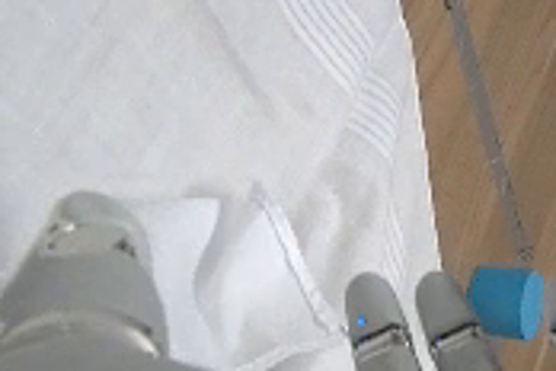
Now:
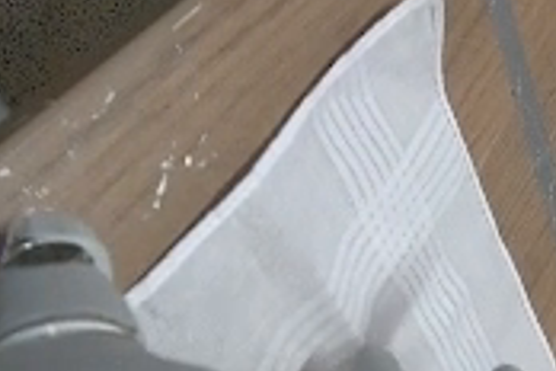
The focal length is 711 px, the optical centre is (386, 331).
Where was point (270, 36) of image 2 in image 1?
out of view
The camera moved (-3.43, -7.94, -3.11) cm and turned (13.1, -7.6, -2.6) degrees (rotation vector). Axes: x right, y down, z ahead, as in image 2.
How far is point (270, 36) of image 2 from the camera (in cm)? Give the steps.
Same point in image 1: out of view, so can't triangulate
Depth ≈ 19.1 cm
